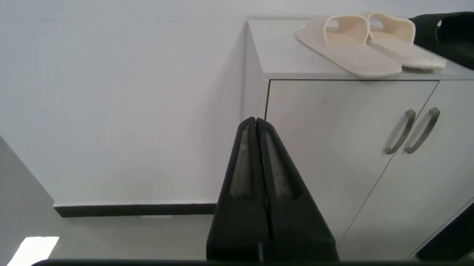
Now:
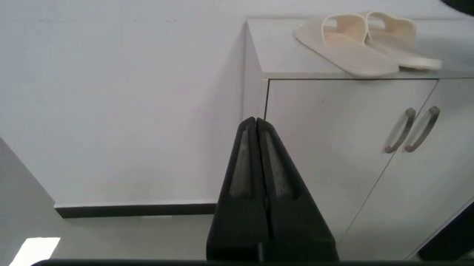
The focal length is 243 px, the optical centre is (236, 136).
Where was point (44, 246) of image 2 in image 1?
[42, 245]
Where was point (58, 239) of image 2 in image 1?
[57, 238]
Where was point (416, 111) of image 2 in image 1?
[416, 113]
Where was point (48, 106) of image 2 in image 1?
[48, 104]
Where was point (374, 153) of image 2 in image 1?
[374, 154]
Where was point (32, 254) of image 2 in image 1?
[31, 254]
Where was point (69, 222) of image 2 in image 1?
[69, 221]
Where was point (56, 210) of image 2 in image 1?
[55, 209]
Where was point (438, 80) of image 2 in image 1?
[438, 82]
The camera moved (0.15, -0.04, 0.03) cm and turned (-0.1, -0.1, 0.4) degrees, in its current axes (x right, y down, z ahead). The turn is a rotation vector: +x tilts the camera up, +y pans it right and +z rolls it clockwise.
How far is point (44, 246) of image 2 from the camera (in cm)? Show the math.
Same point in image 1: (42, 245)
Lens distortion: small
With the camera's turn undone = (42, 245) rotated by (0.1, 0.1, -0.4) degrees = (44, 246)
Shift in x = 44 - 44 = 0 px, too small to triangulate
Depth ≈ 56.3 cm
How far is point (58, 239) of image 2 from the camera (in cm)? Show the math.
Same point in image 1: (57, 238)
Lens distortion: small
With the camera's turn undone = (57, 238) rotated by (0.1, 0.1, -0.4) degrees = (58, 239)
Shift in x = 58 - 58 = 0 px, too small to triangulate
Depth ≈ 57.4 cm
